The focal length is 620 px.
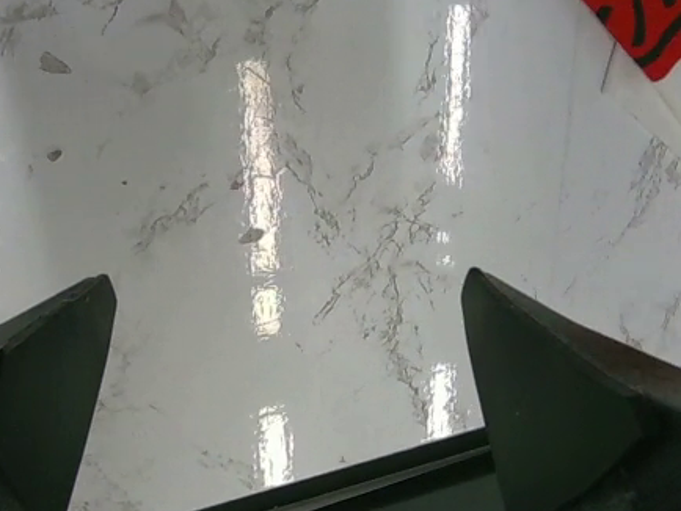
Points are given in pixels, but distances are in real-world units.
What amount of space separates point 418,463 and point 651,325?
171 mm

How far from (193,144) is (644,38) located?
0.22 metres

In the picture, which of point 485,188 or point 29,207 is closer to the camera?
point 29,207

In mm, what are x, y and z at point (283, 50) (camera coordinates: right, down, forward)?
(-23, -82, 241)

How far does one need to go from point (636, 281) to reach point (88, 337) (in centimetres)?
33.7

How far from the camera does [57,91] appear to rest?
21.2 cm

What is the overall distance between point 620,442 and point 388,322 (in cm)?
22.9

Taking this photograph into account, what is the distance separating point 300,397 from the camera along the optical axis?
0.30 metres

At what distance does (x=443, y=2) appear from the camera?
26.2 cm

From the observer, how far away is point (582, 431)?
0.09 metres

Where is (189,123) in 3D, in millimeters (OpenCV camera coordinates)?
(-60, -52, 236)

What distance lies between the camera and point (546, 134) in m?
0.31

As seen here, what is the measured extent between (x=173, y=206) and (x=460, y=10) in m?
0.15

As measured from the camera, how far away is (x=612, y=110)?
1.059 ft

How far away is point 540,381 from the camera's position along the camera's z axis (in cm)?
10.7

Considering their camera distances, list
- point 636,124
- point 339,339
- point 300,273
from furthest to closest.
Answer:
point 636,124 → point 339,339 → point 300,273

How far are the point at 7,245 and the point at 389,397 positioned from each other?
0.658ft

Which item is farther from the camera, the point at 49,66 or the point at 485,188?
the point at 485,188

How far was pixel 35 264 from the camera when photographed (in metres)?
0.23

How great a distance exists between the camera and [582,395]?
9.2 centimetres

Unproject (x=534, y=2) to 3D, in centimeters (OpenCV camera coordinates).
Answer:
(8.9, -11.6, 28.1)

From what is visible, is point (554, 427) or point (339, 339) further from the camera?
point (339, 339)

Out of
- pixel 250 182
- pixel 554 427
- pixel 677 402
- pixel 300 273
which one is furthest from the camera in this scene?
pixel 300 273
